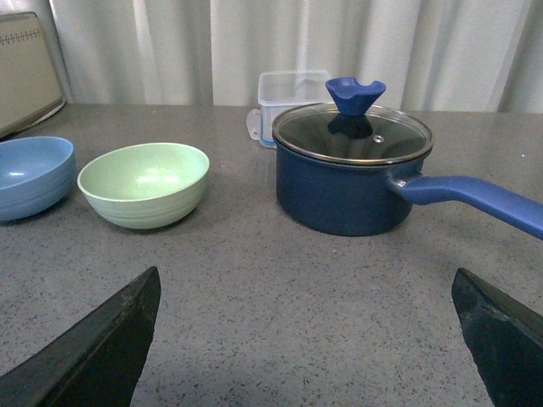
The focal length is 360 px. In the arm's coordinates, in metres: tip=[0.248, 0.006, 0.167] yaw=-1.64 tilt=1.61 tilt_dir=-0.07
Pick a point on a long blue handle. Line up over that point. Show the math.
Long blue handle: at (529, 215)
Spot straight below the gripper: below the picture
Error right in the picture ~ 0.164 m
Error up in the picture ~ 0.125 m
Picture right, in the arm's axes = (cos(yaw), sin(yaw)) = (cos(-1.64), sin(-1.64)) = (-0.069, -0.998)
Picture up, in the arm's axes = (-sin(yaw), cos(yaw)) = (0.998, -0.069)
Move = error right * picture right + error up * picture up = 0.164 * (-0.069, -0.998) + 0.125 * (0.998, -0.069) = (0.113, -0.172) m
Target = tip + move = (0.248, 0.006) + (0.113, -0.172) = (0.361, -0.166) m
Length of the move = sqrt(0.113**2 + (-0.172)**2) = 0.206 m
Lined up already (within 0.02 m)? 0.206 >= 0.02, so no
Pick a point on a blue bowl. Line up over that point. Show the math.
Blue bowl: at (37, 186)
Spot straight below the gripper: below the picture
Error right in the picture ~ -0.249 m
Error up in the picture ~ 0.244 m
Picture right, in the arm's axes = (cos(yaw), sin(yaw)) = (cos(-1.64), sin(-1.64)) = (-0.069, -0.998)
Picture up, in the arm's axes = (-sin(yaw), cos(yaw)) = (0.998, -0.069)
Move = error right * picture right + error up * picture up = -0.249 * (-0.069, -0.998) + 0.244 * (0.998, -0.069) = (0.261, 0.232) m
Target = tip + move = (0.248, 0.006) + (0.261, 0.232) = (0.509, 0.238) m
Length of the move = sqrt(0.261**2 + 0.232**2) = 0.349 m
Lined up already (within 0.02 m)? 0.349 >= 0.02, so no
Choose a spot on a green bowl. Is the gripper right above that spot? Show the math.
Green bowl: at (143, 186)
Spot straight below the gripper: below the picture
Error right in the picture ~ -0.166 m
Error up in the picture ~ 0.310 m
Picture right, in the arm's axes = (cos(yaw), sin(yaw)) = (cos(-1.64), sin(-1.64)) = (-0.069, -0.998)
Picture up, in the arm's axes = (-sin(yaw), cos(yaw)) = (0.998, -0.069)
Move = error right * picture right + error up * picture up = -0.166 * (-0.069, -0.998) + 0.310 * (0.998, -0.069) = (0.321, 0.144) m
Target = tip + move = (0.248, 0.006) + (0.321, 0.144) = (0.569, 0.150) m
Length of the move = sqrt(0.321**2 + 0.144**2) = 0.352 m
Lined up (within 0.02 m)? 0.352 >= 0.02, so no
